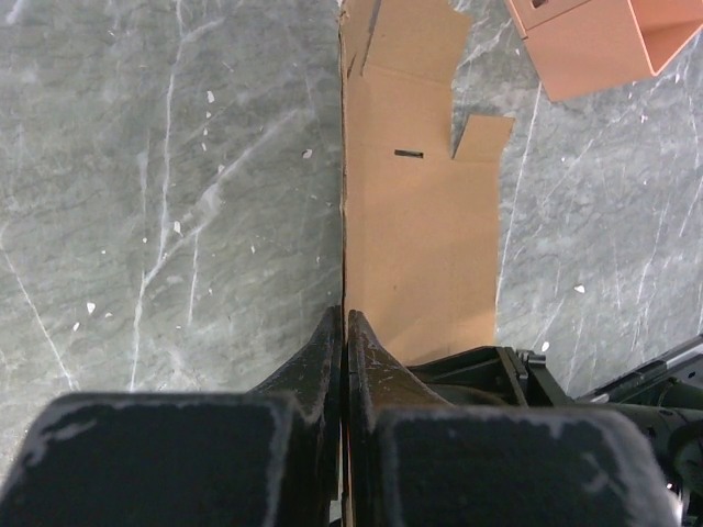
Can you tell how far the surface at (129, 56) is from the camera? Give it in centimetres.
Around 24.2 centimetres
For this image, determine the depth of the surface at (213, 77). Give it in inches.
Around 10.3 inches
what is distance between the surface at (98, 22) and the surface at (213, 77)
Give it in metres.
Around 0.064 metres
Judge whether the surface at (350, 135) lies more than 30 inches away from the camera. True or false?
False
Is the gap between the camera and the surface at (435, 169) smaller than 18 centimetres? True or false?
False
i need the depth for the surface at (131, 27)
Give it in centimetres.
Around 24.0 centimetres
